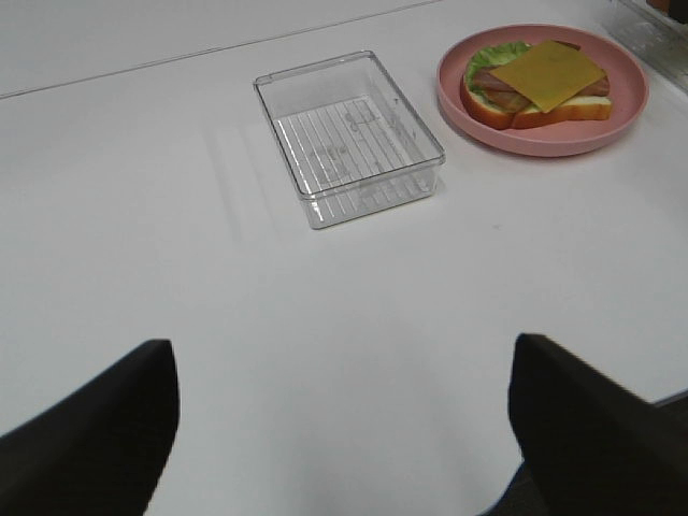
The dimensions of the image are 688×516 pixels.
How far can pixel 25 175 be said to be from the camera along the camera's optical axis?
1.785 feet

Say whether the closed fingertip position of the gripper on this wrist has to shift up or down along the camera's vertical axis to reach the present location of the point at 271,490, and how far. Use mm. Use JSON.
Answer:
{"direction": "down", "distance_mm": 128}

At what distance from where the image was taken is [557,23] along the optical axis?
67.8cm

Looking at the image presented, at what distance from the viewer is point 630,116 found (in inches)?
20.48

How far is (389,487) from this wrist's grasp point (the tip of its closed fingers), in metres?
0.247

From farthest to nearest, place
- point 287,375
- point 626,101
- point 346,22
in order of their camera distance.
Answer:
point 346,22 → point 626,101 → point 287,375

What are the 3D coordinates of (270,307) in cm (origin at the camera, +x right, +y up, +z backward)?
(-5.7, -5.9, -42.3)

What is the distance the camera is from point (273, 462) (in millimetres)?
345

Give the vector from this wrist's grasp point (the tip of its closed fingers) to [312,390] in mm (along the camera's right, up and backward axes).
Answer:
(-21, -79, -255)

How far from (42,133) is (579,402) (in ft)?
2.084

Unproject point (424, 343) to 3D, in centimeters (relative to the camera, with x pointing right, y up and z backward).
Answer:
(6.1, -8.1, -39.4)

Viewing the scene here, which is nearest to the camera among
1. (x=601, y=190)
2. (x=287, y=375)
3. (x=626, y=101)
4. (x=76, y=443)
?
(x=76, y=443)

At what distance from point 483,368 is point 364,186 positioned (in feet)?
0.568

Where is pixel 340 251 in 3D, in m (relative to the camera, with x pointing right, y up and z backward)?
(-0.002, -0.014, -0.457)

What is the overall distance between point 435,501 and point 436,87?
0.403 metres

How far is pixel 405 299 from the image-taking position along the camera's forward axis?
1.380 ft

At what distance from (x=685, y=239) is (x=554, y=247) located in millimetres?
107

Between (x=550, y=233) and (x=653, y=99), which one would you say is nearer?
(x=550, y=233)

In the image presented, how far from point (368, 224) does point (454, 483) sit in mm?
223

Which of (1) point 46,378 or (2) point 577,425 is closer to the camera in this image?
(2) point 577,425

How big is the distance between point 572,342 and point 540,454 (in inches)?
12.26

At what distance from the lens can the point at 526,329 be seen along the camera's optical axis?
397 mm

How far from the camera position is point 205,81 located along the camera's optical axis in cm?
64.0

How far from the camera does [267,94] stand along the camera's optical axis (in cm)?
56.4

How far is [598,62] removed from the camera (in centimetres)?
58.7

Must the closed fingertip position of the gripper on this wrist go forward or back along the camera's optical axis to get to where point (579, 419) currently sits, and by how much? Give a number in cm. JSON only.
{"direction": "back", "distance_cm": 2.9}

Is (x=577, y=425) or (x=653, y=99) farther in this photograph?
(x=653, y=99)
